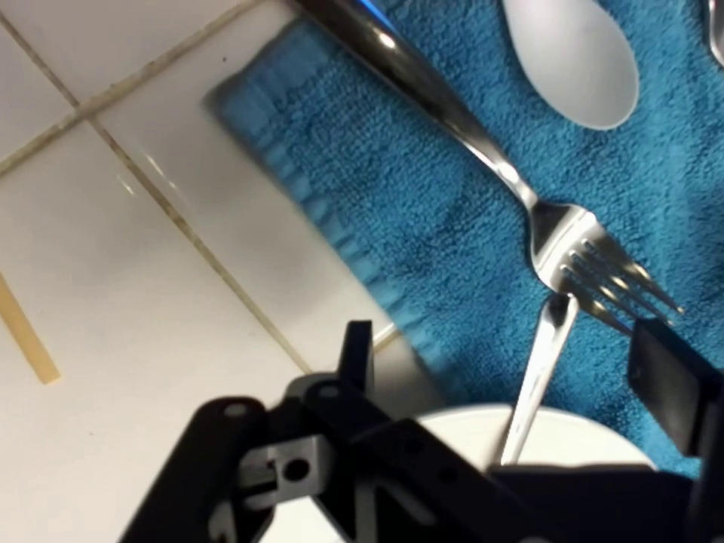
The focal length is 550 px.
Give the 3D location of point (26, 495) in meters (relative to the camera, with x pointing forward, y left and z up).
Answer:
(0.180, 0.104, -0.070)

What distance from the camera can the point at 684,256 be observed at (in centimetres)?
21.1

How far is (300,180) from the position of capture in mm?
174

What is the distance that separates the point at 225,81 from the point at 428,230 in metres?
0.077

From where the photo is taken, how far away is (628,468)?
9.4 centimetres

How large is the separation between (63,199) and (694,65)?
0.704 ft

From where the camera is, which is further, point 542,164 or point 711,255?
point 711,255

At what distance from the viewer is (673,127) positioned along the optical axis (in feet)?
0.651

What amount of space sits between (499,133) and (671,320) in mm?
109

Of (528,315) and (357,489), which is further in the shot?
(528,315)

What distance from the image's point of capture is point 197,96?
0.164 metres

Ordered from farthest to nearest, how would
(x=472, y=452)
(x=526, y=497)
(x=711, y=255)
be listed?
(x=711, y=255) > (x=472, y=452) > (x=526, y=497)

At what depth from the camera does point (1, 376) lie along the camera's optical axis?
0.171 m

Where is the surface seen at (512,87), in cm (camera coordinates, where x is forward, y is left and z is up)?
(18.1, -5.0, 6.1)

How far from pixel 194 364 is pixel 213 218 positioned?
0.156 feet

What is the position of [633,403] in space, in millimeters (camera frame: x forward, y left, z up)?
(215, -109, -53)

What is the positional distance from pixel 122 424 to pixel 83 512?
0.032 meters

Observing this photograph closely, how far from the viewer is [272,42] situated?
6.50 inches

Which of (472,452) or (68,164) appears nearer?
(68,164)

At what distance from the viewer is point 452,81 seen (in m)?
0.175

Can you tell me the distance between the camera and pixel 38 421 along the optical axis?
17.6 centimetres

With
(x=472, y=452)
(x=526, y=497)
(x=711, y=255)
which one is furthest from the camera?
(x=711, y=255)

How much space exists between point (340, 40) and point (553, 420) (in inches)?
5.62
